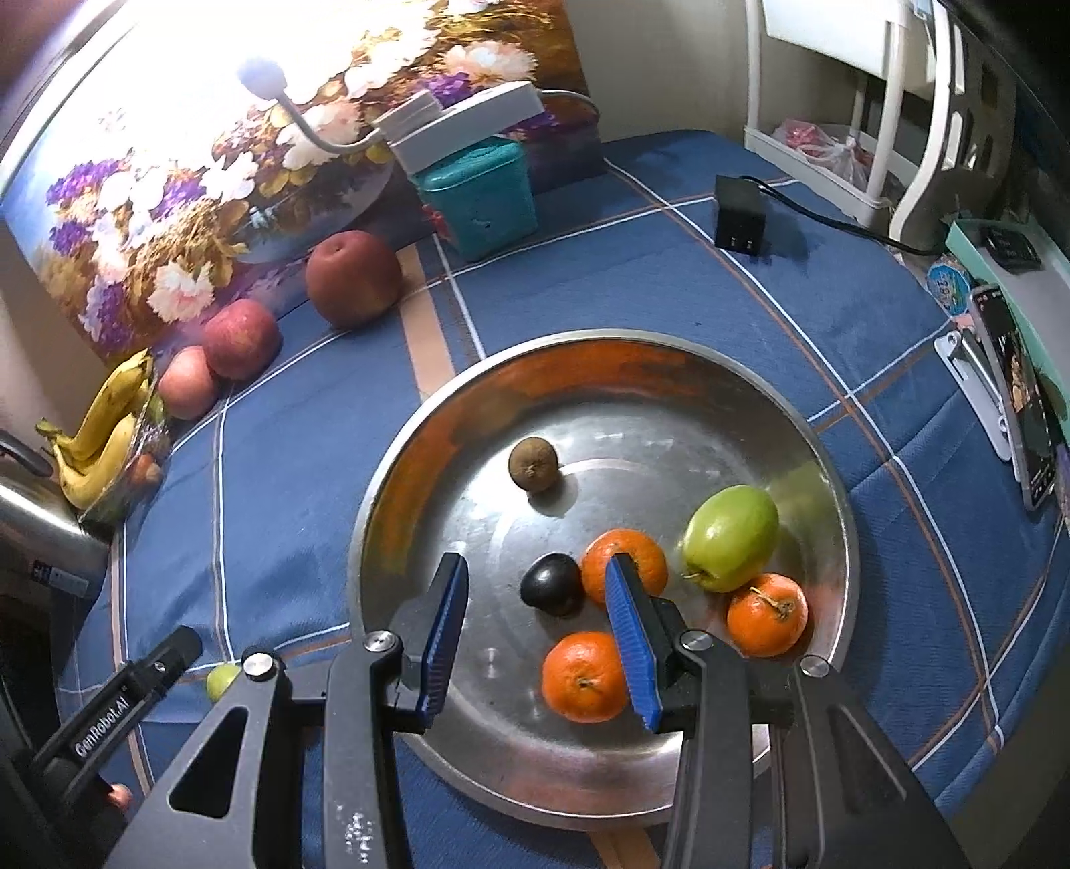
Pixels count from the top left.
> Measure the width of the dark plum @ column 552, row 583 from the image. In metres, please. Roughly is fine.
0.03
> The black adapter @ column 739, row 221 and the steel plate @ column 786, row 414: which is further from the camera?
black adapter
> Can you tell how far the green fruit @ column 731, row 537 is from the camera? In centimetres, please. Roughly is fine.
15
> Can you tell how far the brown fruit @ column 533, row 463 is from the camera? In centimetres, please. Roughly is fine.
19
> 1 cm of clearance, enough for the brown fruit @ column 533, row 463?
no
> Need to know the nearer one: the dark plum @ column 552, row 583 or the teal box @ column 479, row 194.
dark plum
